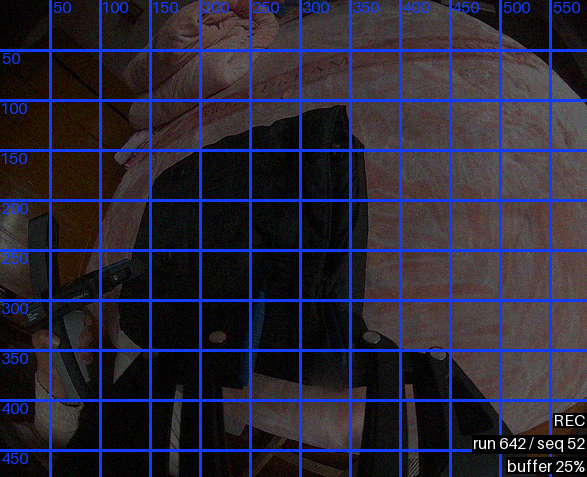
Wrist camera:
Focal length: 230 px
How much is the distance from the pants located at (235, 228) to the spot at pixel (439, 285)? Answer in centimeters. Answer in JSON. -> {"estimate_cm": 15.1}
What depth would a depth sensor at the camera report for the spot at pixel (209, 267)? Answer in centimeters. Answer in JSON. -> {"estimate_cm": 15.3}
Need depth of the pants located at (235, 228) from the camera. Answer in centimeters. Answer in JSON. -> {"estimate_cm": 14.8}
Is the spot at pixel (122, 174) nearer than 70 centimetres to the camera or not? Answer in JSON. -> {"estimate": false}
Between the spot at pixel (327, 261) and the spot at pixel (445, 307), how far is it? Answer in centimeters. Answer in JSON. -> {"estimate_cm": 9.4}
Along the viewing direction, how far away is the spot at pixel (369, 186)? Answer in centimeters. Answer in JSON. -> {"estimate_cm": 20.0}
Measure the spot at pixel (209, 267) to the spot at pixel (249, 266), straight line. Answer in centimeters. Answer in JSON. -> {"estimate_cm": 3.6}
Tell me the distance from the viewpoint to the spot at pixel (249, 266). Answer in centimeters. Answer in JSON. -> {"estimate_cm": 13.9}
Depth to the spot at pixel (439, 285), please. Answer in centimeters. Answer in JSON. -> {"estimate_cm": 13.7}
